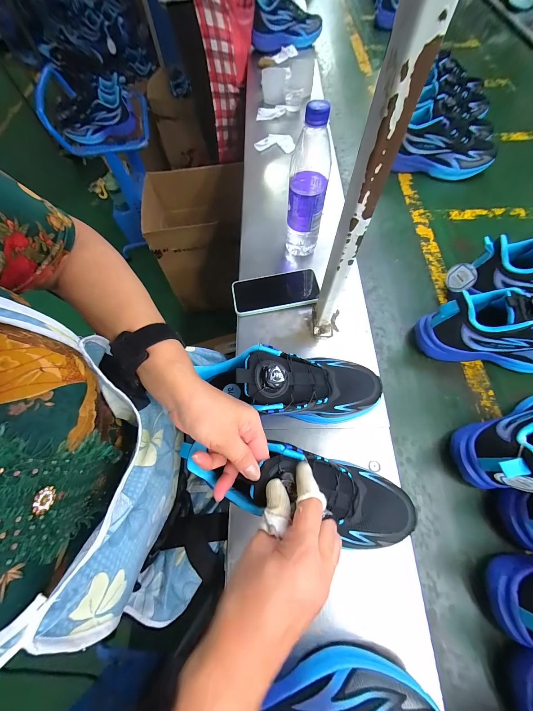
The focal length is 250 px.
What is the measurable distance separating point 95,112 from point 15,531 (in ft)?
4.11

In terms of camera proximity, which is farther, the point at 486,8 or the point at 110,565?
the point at 486,8

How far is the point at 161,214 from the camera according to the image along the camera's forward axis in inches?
41.73

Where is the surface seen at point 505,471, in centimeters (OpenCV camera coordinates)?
(26.6, 12.8, 27.8)

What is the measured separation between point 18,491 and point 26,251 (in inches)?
6.72

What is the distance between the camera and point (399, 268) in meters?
0.52

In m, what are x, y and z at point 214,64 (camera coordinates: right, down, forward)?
(-0.161, -0.904, 0.778)

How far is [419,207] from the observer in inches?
23.14

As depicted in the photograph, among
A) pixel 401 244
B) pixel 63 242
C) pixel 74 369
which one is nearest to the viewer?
pixel 74 369

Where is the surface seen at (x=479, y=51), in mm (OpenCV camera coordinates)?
(750, -1071, 882)

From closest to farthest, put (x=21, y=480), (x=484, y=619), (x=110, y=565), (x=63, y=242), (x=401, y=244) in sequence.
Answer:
(x=21, y=480)
(x=110, y=565)
(x=63, y=242)
(x=484, y=619)
(x=401, y=244)

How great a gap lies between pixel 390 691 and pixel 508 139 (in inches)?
44.95

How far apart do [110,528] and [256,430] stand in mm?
134

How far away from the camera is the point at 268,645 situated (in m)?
0.16

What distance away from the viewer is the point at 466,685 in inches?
10.99

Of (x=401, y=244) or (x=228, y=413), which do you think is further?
(x=401, y=244)

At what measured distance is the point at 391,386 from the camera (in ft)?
1.38

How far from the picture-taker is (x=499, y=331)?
0.35m

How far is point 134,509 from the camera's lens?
0.735 ft

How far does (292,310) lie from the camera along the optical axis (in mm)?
469

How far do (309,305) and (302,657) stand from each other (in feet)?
1.54

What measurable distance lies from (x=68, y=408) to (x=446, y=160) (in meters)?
0.84

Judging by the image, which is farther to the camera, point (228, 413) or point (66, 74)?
point (66, 74)
